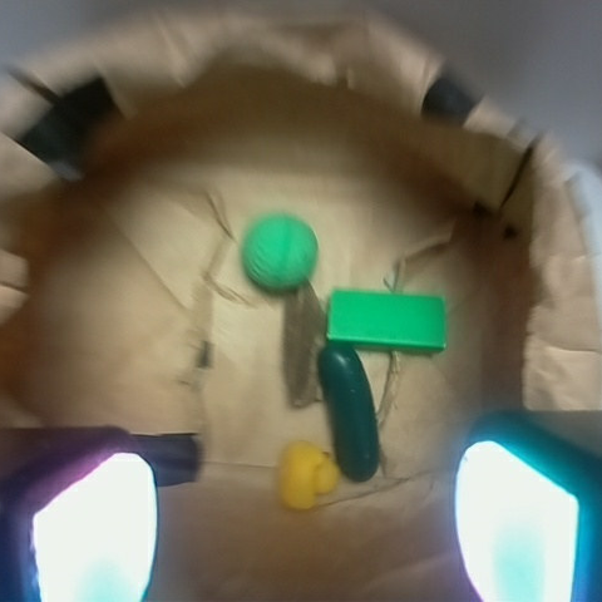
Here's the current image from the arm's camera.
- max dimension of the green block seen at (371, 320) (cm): 6.1
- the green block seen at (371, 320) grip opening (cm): 2.8
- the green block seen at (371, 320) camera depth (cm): 21.1
